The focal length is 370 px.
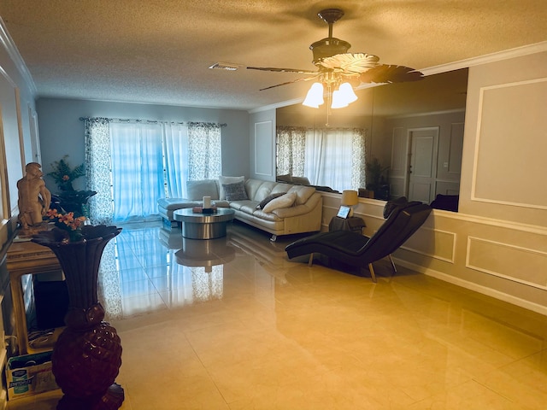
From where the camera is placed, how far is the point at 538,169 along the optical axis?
3.40 m

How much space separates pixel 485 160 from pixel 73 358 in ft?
13.1

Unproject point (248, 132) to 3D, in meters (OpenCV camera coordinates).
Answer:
(-0.60, -1.71, 8.66)

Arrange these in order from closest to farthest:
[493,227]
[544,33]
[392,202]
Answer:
1. [544,33]
2. [493,227]
3. [392,202]

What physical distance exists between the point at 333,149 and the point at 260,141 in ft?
8.22

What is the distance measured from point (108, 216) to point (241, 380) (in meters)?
5.92

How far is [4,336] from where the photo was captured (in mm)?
2434

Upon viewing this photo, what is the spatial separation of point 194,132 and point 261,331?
19.1 feet

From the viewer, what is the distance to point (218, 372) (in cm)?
247

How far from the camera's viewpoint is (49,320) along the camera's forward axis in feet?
9.68

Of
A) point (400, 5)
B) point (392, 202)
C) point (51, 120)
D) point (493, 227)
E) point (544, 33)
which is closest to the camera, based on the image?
point (400, 5)

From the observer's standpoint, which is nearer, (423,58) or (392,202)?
(423,58)

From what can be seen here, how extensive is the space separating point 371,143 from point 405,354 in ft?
10.8

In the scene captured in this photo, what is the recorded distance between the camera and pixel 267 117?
25.7ft

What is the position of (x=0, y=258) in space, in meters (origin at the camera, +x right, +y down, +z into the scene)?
(-1.86, 0.36, 2.49)

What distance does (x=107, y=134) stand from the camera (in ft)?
23.6

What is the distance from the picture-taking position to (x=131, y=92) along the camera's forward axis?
6082 mm

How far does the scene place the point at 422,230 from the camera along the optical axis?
447cm

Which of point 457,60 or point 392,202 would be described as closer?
point 457,60

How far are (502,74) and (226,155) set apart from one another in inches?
233

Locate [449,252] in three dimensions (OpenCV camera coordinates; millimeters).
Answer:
(2017, 542, 4184)

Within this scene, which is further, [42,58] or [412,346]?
[42,58]

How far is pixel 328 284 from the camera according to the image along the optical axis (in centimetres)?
414
